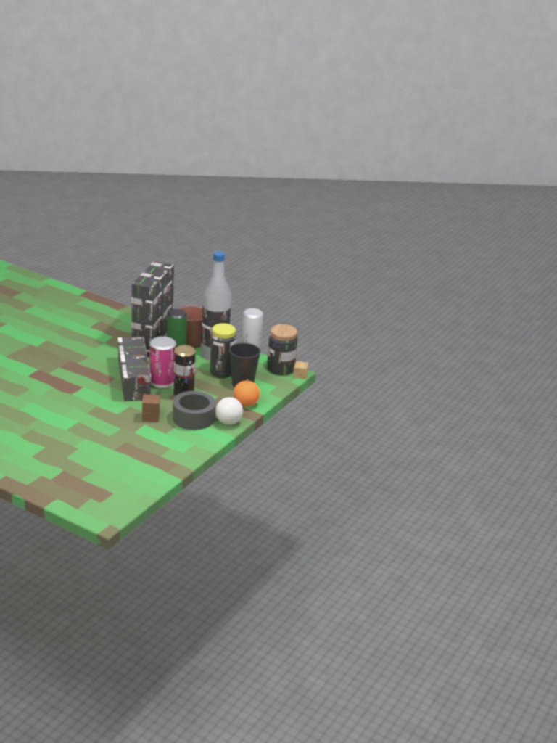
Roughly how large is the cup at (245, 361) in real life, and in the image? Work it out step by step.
True span ≈ 10.5 cm
Edges: (243, 342), (247, 380)
Apparent span = sqrt((247 - 243)^2 + (380 - 342)^2) = 38 px
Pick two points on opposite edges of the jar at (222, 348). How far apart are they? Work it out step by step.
True span ≈ 14.3 cm
Edges: (221, 377), (224, 324)
Apparent span = sqrt((224 - 221)^2 + (377 - 324)^2) = 53 px
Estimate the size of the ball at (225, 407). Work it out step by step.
True span ≈ 6.6 cm
Edges: (219, 401), (238, 420)
Apparent span = sqrt((238 - 219)^2 + (420 - 401)^2) = 27 px
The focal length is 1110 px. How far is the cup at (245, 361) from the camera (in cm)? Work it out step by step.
Distance from the camera = focal length * true span / apparent span = 1110 * 10.5 / 38 = 306.7 cm
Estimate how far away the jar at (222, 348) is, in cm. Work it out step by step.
Distance from the camera = focal length * true span / apparent span = 1110 * 14.3 / 53 = 299.5 cm
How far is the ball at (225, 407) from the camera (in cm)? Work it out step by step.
Distance from the camera = focal length * true span / apparent span = 1110 * 6.6 / 27 = 271.3 cm
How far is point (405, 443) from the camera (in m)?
3.936
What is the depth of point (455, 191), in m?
6.206
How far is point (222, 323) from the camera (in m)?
2.911
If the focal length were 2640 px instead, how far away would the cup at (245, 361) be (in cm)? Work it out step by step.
Distance from the camera = focal length * true span / apparent span = 2640 * 10.5 / 38 = 729.5 cm
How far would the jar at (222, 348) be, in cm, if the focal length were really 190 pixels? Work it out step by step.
Distance from the camera = focal length * true span / apparent span = 190 * 14.3 / 53 = 51.3 cm
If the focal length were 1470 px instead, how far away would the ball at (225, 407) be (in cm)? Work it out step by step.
Distance from the camera = focal length * true span / apparent span = 1470 * 6.6 / 27 = 359.3 cm
